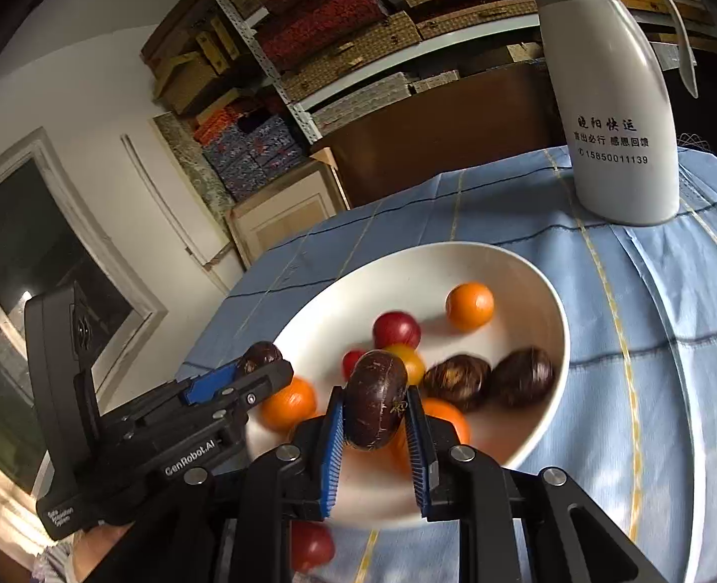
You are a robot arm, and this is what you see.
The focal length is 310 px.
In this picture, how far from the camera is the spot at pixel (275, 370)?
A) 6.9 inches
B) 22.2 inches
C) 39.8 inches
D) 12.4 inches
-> A) 6.9 inches
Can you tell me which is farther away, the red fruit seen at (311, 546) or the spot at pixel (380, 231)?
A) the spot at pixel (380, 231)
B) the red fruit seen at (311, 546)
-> A) the spot at pixel (380, 231)
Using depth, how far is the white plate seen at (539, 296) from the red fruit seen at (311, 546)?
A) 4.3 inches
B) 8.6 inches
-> B) 8.6 inches
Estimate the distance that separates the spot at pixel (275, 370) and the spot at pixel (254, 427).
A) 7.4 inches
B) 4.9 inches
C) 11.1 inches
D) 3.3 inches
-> D) 3.3 inches
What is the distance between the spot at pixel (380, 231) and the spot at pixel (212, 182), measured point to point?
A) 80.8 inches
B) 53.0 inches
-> B) 53.0 inches
